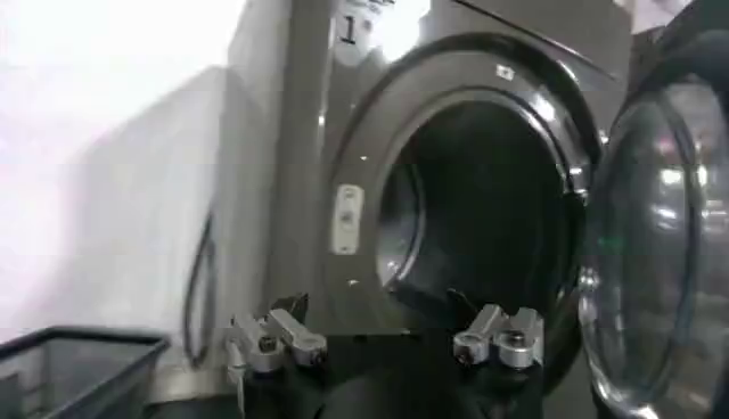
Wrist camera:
The range from the camera to point (516, 288) is sixty-six centimetres.
Of the pair point (265, 240) and point (57, 294), the one farther out is point (57, 294).
When point (93, 128) and point (277, 369) are compared by camera distance, the farther is point (93, 128).
Going straight from point (93, 128) to point (516, 288) covers one hundred three centimetres.
